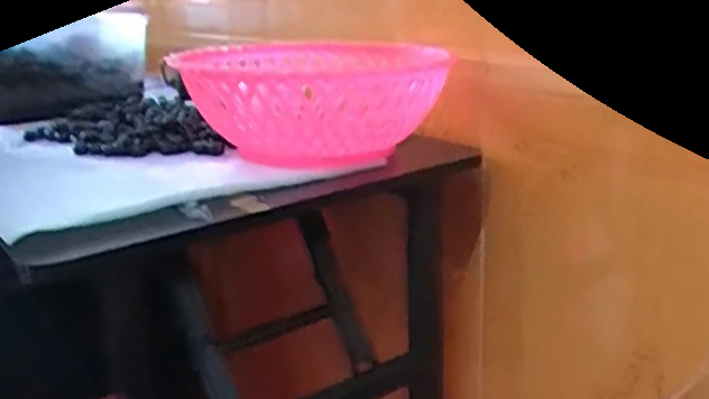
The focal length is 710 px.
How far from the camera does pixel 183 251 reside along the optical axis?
2.024 feet

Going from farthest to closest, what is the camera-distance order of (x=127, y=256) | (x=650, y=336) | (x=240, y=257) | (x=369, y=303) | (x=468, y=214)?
1. (x=369, y=303)
2. (x=468, y=214)
3. (x=650, y=336)
4. (x=240, y=257)
5. (x=127, y=256)

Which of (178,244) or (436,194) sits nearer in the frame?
(178,244)

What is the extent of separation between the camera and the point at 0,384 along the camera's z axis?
2.652 feet

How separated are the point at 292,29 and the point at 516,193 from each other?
807 mm

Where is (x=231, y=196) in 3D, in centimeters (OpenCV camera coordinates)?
(-12.0, -0.3, 68.9)

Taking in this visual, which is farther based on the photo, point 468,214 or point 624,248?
point 468,214

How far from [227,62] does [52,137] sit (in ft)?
1.823

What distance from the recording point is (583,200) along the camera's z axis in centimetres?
76.4

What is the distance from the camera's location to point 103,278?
24.57 inches

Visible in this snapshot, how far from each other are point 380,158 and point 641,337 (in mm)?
346

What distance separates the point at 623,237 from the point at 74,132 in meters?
0.749

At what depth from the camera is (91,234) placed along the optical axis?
0.580m

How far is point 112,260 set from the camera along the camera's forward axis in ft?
1.974

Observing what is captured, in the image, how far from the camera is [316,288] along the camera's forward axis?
0.820 metres

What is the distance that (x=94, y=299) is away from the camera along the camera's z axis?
64.8cm

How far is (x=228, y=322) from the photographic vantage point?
737mm

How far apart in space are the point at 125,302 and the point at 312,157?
230 mm

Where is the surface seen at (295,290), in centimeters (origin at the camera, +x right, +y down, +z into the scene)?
(-6.6, 10.2, 79.1)

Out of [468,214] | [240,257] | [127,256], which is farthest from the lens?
[468,214]

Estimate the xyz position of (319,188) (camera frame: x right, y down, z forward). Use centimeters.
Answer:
(-3.6, -1.1, 72.2)

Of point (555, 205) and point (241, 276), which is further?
point (555, 205)

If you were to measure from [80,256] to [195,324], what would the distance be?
16.4cm
